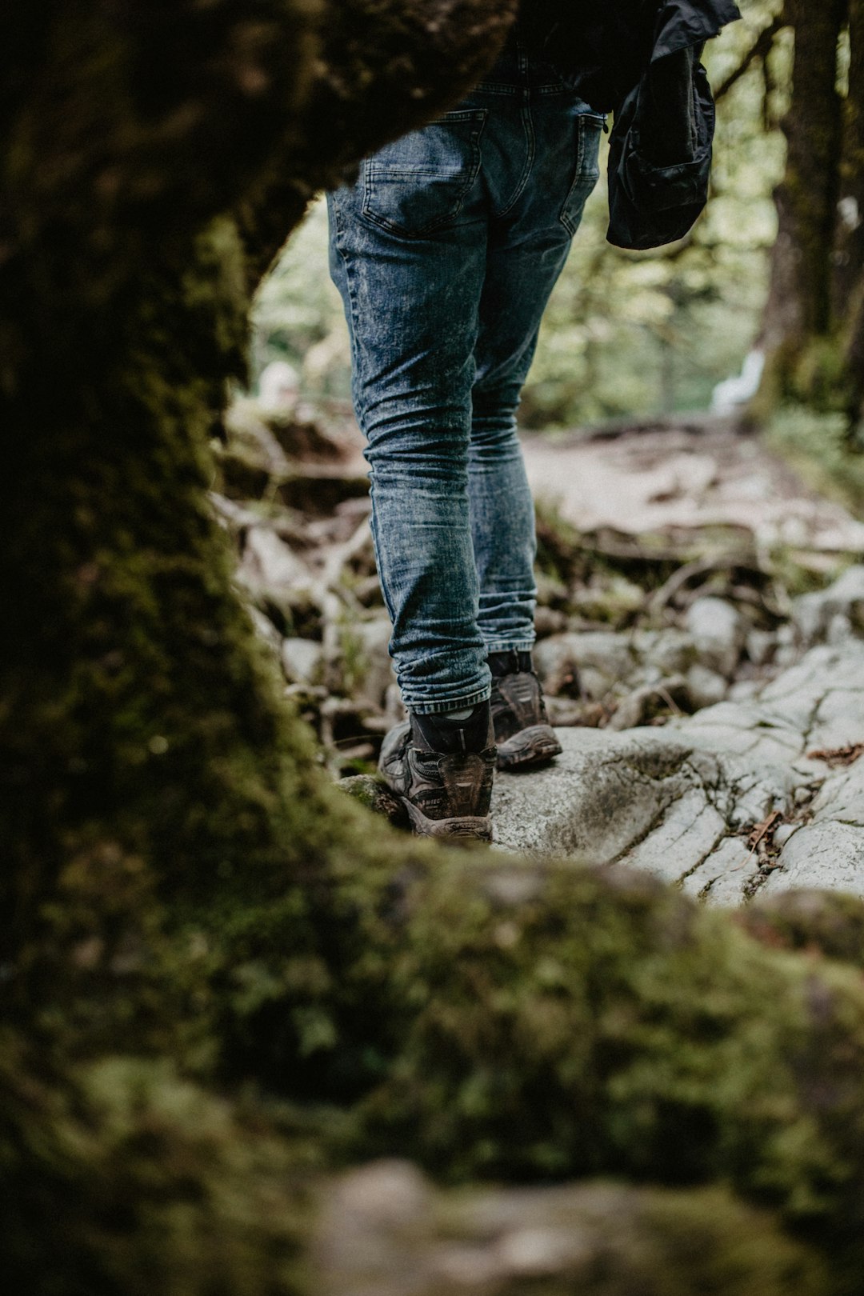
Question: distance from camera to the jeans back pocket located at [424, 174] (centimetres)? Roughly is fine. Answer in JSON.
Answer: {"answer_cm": 117}

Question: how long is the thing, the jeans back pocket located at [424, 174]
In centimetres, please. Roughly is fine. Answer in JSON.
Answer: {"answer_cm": 19}

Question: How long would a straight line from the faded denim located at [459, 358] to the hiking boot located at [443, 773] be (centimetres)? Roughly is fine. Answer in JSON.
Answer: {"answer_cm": 53}

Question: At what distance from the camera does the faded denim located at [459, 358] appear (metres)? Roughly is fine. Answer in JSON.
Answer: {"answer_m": 1.23}

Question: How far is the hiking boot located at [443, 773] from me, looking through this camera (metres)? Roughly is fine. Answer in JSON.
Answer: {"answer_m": 1.31}

